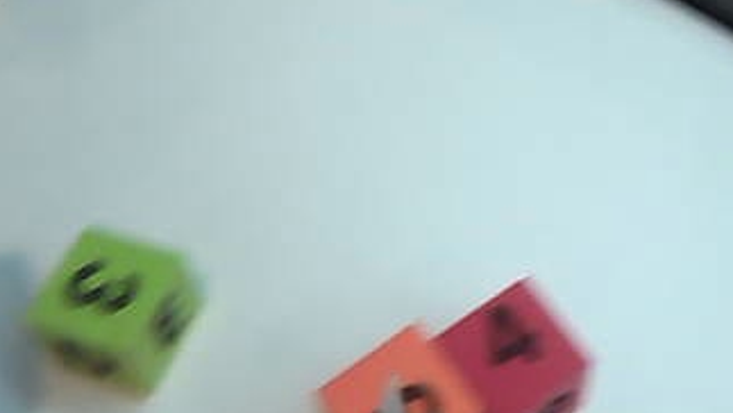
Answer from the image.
Horizontal centring requires the pink cube at 523,361 to move toward the left.
For the pink cube at 523,361 to get to the green block at 114,312, it must be dragged across the image to the left.
